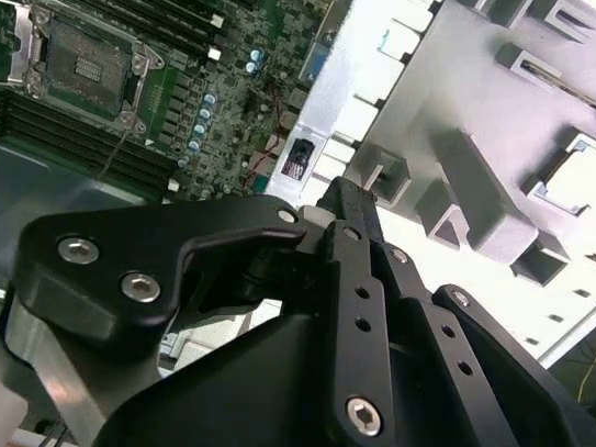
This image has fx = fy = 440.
<question>Where along the depth axis is the surface at (x=91, y=154), counting from the camera? Tell me briefly.</question>
<answer>14.6 in, roughly.</answer>
<question>Estimate the distance that separates the surface at (x=413, y=130) and the surface at (x=91, y=154). Tell me briefly.</question>
<answer>Around 10.6 in.</answer>
<question>Is it the surface at (x=146, y=266) or the surface at (x=94, y=0) that's closer to the camera? Tell me briefly.</question>
<answer>The surface at (x=146, y=266), it seems.</answer>
<question>Report the depth value at the surface at (x=302, y=414). Tell me briefly.</question>
<answer>About 2.6 in.</answer>
<question>Which of the surface at (x=479, y=47) or the surface at (x=380, y=308) is the shorter distance from the camera? Tell me briefly.</question>
<answer>I'd say the surface at (x=380, y=308).</answer>
<question>For this image, determine the depth of the surface at (x=413, y=130). Tell me briefly.</question>
<answer>About 13.9 in.</answer>
<question>Can you estimate how far the surface at (x=380, y=308) is from the surface at (x=302, y=414)? Tell me briefly.</question>
<answer>The distance is about 1.2 in.</answer>
<question>dist the surface at (x=479, y=47) to the surface at (x=94, y=0)? Tell me briefly.</question>
<answer>approx 10.9 in</answer>
